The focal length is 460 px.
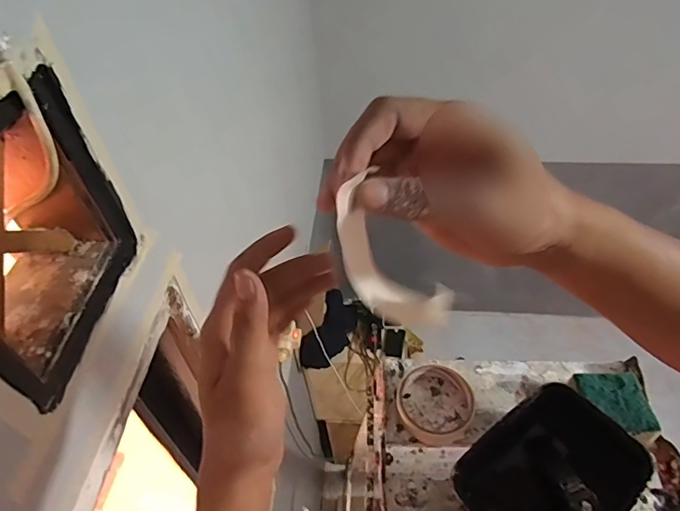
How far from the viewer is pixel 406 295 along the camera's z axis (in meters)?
0.318

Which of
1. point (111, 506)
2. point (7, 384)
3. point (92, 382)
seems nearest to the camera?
point (7, 384)

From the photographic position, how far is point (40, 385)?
386mm

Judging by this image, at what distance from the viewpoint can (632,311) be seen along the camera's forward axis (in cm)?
32.6

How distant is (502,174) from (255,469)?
0.224m

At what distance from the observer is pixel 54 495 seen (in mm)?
399

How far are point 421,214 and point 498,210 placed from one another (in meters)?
0.052

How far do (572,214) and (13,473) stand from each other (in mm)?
435

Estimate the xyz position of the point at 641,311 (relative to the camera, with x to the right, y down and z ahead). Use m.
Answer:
(0.208, 0.038, 0.321)

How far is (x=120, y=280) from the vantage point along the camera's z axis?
502 millimetres

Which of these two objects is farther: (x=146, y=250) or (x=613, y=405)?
(x=146, y=250)

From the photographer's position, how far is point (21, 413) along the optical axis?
362 mm

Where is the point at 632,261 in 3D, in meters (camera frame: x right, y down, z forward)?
(0.183, 0.004, 0.291)

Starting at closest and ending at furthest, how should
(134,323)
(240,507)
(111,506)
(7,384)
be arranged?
(240,507), (7,384), (134,323), (111,506)

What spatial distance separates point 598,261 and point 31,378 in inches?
17.00

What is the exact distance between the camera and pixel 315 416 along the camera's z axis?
6.357 ft

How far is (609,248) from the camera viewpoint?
285mm

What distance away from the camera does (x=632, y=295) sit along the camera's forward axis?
30.7cm

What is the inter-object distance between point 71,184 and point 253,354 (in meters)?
0.293

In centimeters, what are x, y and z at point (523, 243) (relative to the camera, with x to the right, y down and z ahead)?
(10.8, -0.7, 27.5)

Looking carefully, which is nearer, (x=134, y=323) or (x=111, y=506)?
(x=134, y=323)

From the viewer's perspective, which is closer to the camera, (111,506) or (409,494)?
(409,494)

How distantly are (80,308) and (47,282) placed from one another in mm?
48
